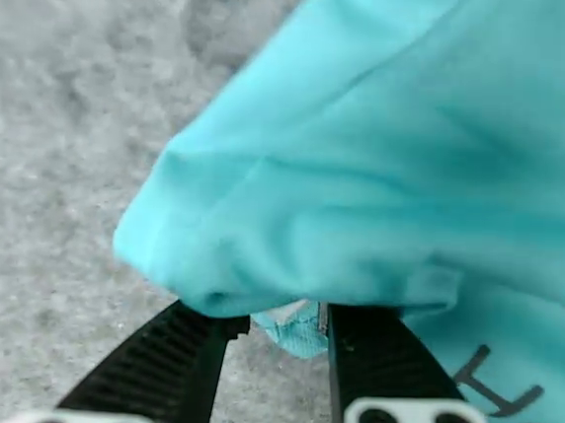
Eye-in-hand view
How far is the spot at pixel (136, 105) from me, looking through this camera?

Its depth is about 9.4 centimeters.

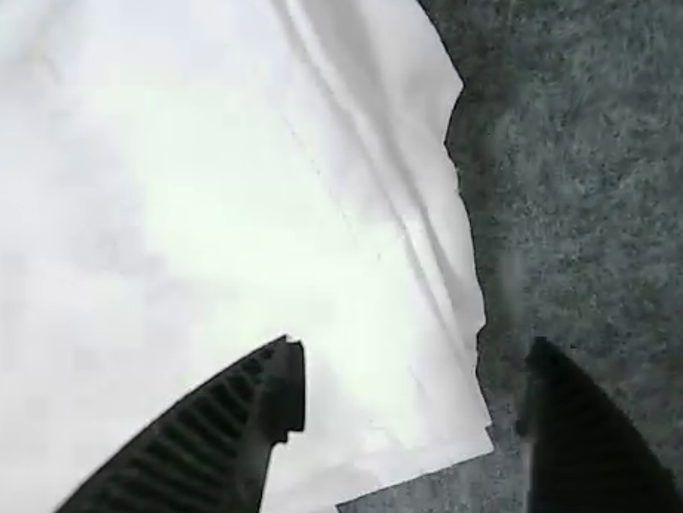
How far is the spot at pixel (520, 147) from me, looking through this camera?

Its depth is about 17.5 centimeters.

